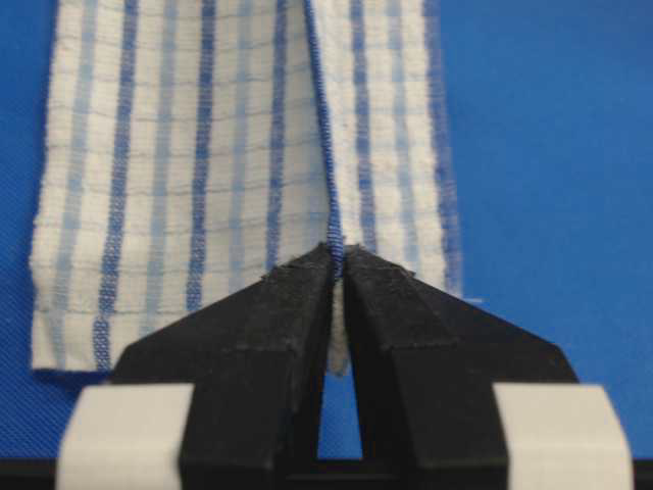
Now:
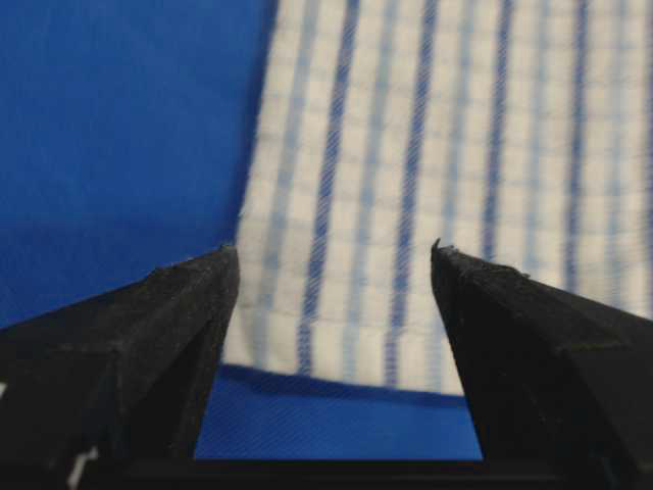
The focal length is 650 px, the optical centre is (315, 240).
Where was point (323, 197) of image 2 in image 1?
[116, 195]
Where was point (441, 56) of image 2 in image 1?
[223, 48]
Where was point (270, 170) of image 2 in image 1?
[60, 175]
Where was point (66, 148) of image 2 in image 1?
out of view
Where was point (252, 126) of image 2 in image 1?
[42, 134]
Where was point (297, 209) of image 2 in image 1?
[89, 211]
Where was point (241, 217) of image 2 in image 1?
[35, 225]
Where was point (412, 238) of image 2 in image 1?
[207, 225]
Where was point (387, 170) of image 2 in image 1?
[178, 163]
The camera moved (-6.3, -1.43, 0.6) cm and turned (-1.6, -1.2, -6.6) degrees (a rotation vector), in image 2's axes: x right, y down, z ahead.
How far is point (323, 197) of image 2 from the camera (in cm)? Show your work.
In image 1: (116, 195)
Lens distortion: small
Without the rotation = (116, 195) rotated by (1.6, 1.2, 6.6) degrees = (138, 155)
Disparity in x = 138 − 323 = -185 px
Pixels from centre = 138 − 315 = -177 px
Depth = (focal length × move right − pixels from centre × move ahead) / disparity = (650 × (-6.3) − (-177) × 0.6) / (-185) = (-4095 − (-106.2)) / (-185) = -3988.8 / (-185) = 21.6 cm
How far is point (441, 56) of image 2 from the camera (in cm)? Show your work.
In image 1: (223, 48)
Lens distortion: small
Without the rotation = (223, 48) rotated by (1.6, 1.2, 6.6) degrees = (260, 20)
Disparity in x = 260 − 441 = -181 px
Pixels from centre = 260 − 315 = -55 px
Depth = (focal length × move right − pixels from centre × move ahead) / disparity = (650 × (-6.3) − (-55) × 0.6) / (-181) = (-4095 − (-33)) / (-181) = -4062 / (-181) = 22.4 cm
